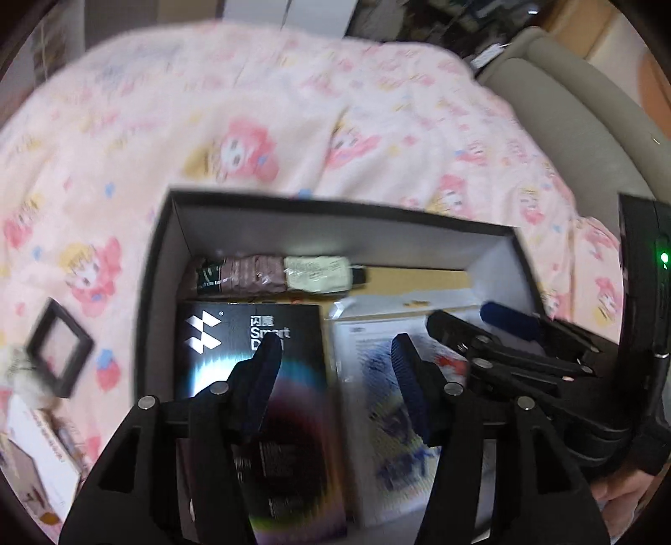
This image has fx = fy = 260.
Distance of point x=272, y=60 from the lens?
A: 42.0 centimetres
B: 91.2 centimetres
A
Need depth of point x=526, y=175 from the camera.
A: 4.1 centimetres
B: 18.7 centimetres
C: 40.2 centimetres
D: 8.7 centimetres
C
Is point x=433, y=151 more in the foreground than point x=297, y=224?
A: Yes
B: No
B
How far off is point x=319, y=53 from whoever took this picture?
A: 50.1 centimetres
B: 76.5 centimetres
C: 116.8 centimetres
A
How far do you reckon point x=272, y=60 is from point x=319, y=53?
A: 17.0 centimetres
B: 25.9 centimetres
A
point x=181, y=249 vs point x=166, y=281, which is further away
A: point x=166, y=281
B: point x=181, y=249
B
